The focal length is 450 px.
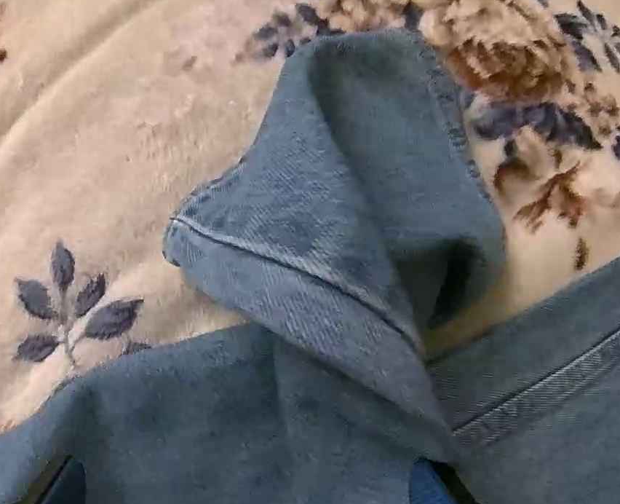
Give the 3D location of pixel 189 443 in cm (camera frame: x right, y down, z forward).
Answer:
(-3.8, 6.1, 13.2)

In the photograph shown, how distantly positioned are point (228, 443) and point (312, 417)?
2.9cm

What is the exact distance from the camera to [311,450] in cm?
13.0

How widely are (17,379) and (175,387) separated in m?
0.078

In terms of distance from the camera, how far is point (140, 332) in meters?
0.157

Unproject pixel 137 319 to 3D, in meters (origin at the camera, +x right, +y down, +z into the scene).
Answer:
(-0.064, 0.024, 0.158)

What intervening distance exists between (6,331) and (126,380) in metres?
0.069

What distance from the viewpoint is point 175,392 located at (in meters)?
0.136

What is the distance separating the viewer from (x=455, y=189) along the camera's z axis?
165 millimetres

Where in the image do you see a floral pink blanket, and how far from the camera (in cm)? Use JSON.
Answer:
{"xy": [30, 148], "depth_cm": 17.1}

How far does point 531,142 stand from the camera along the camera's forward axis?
0.184 metres

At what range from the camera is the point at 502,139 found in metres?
0.183

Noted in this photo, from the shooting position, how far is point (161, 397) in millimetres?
134

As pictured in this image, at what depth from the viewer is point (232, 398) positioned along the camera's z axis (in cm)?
13.8

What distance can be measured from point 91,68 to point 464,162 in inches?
6.69

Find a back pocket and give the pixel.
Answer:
(613,367)

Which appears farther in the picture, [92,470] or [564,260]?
[564,260]
